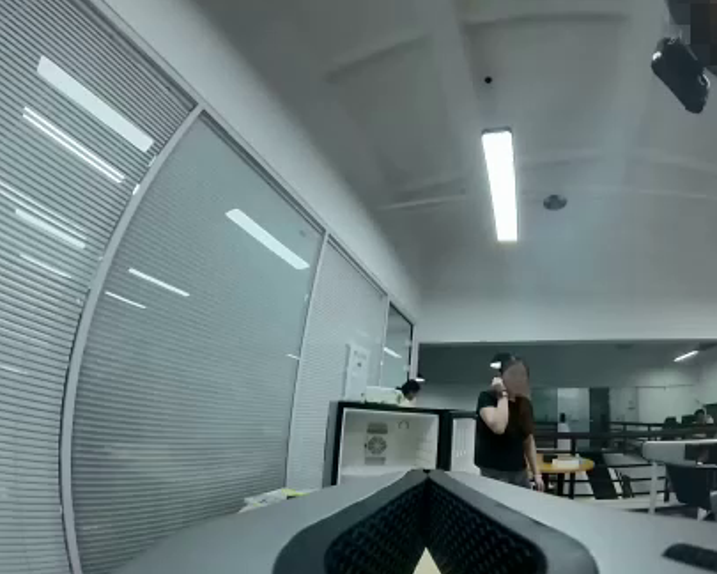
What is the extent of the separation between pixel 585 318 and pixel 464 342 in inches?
62.51

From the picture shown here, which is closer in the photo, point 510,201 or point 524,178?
point 510,201

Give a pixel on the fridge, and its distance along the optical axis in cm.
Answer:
(377, 442), 105.1 cm

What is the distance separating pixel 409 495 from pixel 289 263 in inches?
67.00

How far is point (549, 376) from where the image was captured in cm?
307.6

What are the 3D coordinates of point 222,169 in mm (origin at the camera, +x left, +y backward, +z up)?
(701, -1340, 606)

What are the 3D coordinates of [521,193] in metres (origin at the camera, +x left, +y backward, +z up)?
(-1.769, -2.670, 1.131)

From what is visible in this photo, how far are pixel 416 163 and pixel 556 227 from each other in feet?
6.469

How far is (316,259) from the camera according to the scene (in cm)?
192.7

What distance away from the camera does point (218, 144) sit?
1.320m

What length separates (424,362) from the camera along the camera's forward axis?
389.8 cm

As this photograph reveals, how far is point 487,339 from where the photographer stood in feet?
10.103

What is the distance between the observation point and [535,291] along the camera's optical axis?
297.9 cm

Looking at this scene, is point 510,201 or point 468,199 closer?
point 510,201

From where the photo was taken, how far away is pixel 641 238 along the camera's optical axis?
7.815ft

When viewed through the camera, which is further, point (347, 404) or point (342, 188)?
point (342, 188)

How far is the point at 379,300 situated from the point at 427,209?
4.570ft

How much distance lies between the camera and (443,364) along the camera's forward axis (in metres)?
3.779
